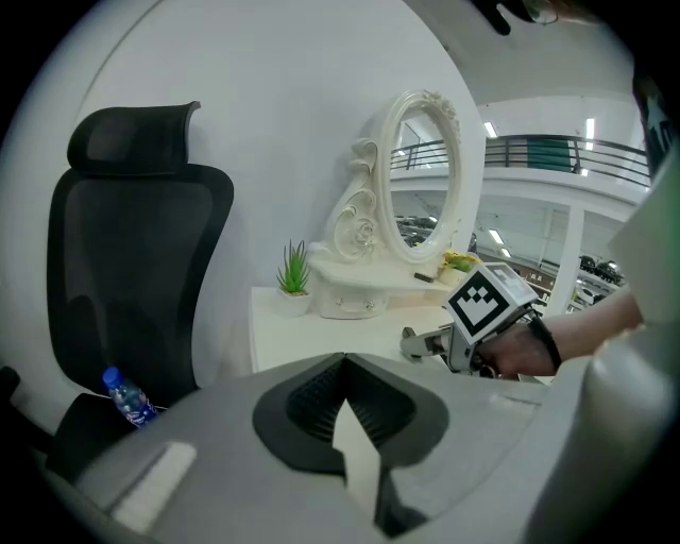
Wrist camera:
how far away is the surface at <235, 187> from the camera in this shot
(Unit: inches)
12.5 in or so.
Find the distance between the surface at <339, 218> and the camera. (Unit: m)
I'd estimate 0.367 m.
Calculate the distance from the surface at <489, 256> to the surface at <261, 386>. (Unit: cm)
roughly 585.1 cm
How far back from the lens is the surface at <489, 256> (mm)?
About 3785 mm.
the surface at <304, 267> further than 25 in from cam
no
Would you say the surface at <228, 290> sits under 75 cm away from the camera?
yes
